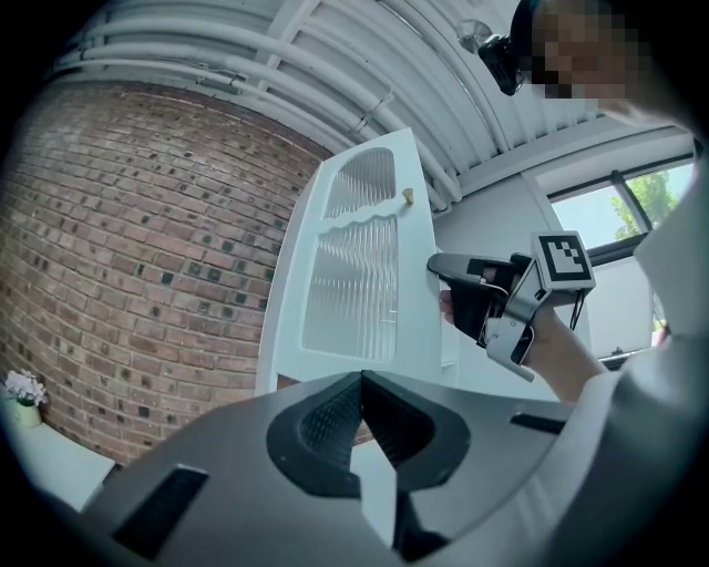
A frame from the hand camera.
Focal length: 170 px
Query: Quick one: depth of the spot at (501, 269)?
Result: 0.149m
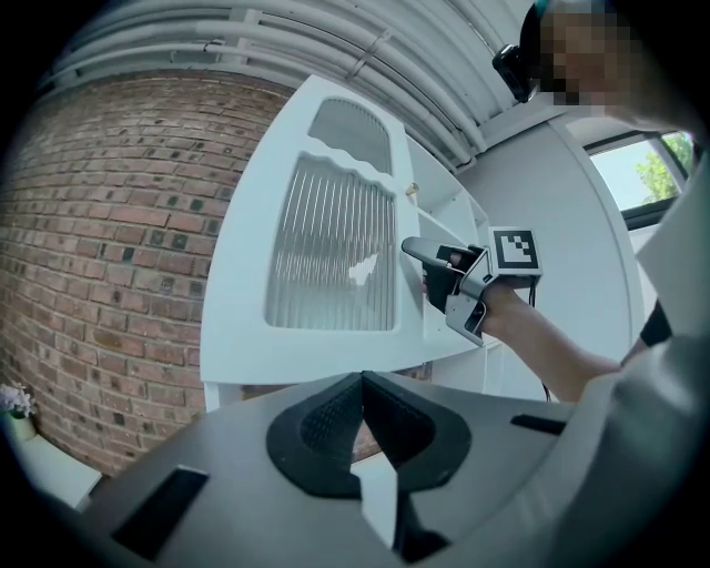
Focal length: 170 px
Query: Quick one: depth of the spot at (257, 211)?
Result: 0.163m
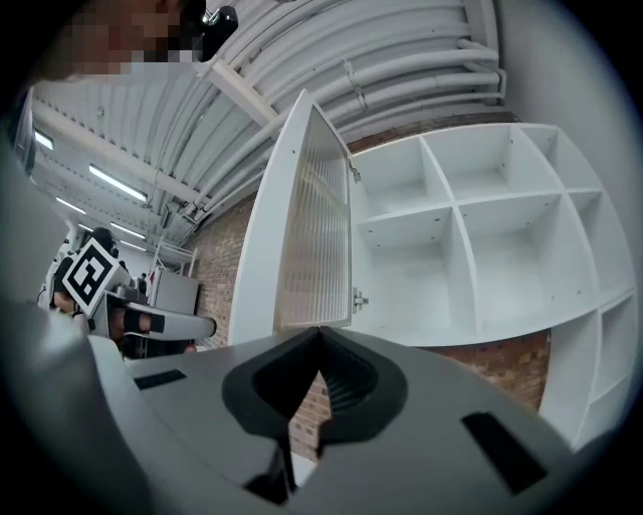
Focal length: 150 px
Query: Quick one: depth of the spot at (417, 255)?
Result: 0.515m
